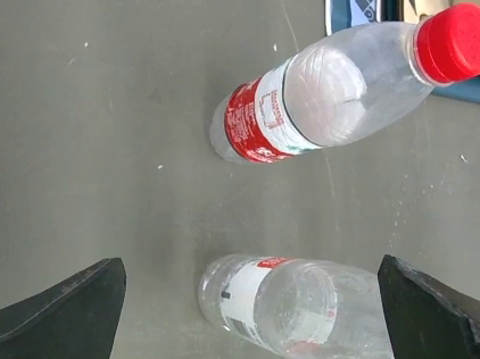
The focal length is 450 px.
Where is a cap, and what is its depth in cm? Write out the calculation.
Pixel: (454, 41)
Edge pixels: (443, 10), (466, 78)
Apparent size = √((466 - 443)² + (78 - 10)²) = 72 px
Physical size ≈ 3.0 cm
Depth = focal length × physical size / apparent size = 450 × 3.0 / 72 = 18.8 cm
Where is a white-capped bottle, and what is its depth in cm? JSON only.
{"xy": [313, 312], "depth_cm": 23.2}
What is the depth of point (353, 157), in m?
0.45
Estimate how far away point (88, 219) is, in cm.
33.0
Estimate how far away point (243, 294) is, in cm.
28.8
